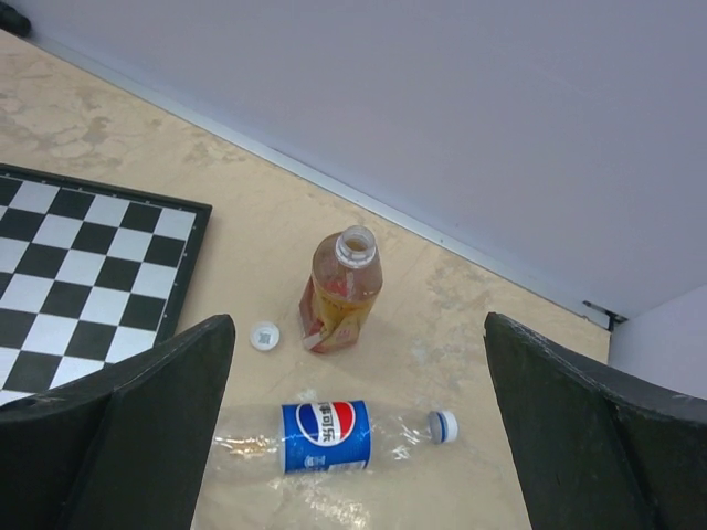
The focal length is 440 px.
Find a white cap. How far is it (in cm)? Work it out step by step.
Position in the image: (443, 422)
Endpoints: (442, 411), (442, 443)
Apparent size = 443 - 411 = 32 px
Real size ~ 3.0 cm
Depth = focal length * real size / apparent size = 440 * 3.0 / 32 = 41.2 cm
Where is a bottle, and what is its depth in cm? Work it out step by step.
Position in the image: (261, 442)
Endpoints: (330, 402), (334, 471)
Apparent size = sqrt((334 - 330)**2 + (471 - 402)**2) = 69 px
Real size ~ 5.9 cm
Depth = focal length * real size / apparent size = 440 * 5.9 / 69 = 37.6 cm
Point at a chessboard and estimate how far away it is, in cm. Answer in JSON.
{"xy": [99, 258], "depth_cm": 43.8}
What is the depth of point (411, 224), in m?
0.584
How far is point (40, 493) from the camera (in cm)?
6.3
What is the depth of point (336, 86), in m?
0.484
